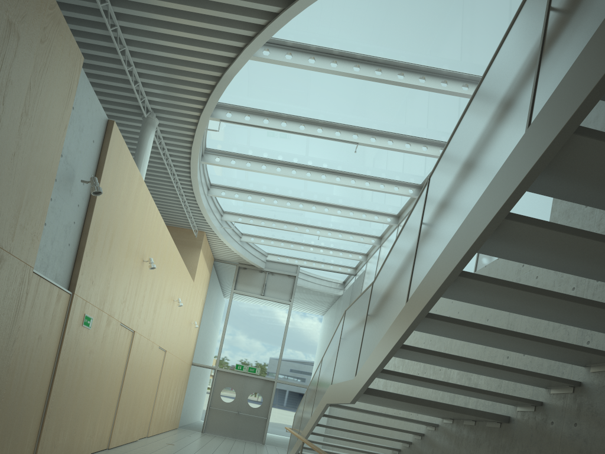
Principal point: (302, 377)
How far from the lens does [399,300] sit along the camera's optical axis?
12.7 feet

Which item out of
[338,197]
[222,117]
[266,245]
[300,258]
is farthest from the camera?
[300,258]

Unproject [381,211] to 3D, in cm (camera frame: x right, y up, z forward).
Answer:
(185, 388, 1179)

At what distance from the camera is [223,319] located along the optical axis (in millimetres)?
16484

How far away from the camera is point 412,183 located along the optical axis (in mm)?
10104

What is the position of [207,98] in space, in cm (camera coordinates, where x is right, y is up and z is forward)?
(-134, 395, 712)

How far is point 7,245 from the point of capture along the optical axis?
4.09 metres

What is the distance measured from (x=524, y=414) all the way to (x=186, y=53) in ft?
19.0

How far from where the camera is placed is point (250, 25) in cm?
566

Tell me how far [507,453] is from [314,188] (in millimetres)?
8006

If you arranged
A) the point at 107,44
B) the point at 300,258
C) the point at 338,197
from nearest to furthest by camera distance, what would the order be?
the point at 107,44, the point at 338,197, the point at 300,258

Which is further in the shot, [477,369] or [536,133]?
[477,369]

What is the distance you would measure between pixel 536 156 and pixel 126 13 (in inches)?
227

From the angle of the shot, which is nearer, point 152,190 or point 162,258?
point 162,258

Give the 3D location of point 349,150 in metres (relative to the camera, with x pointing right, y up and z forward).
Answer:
(0.85, 4.11, 9.09)

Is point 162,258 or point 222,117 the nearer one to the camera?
point 222,117

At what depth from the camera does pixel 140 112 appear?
25.3ft

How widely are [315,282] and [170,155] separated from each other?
823 centimetres

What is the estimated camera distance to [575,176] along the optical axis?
222cm

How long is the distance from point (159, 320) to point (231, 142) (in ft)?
12.2

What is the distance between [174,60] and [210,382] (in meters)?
10.9

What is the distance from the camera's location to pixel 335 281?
55.5ft

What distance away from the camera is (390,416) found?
263 inches
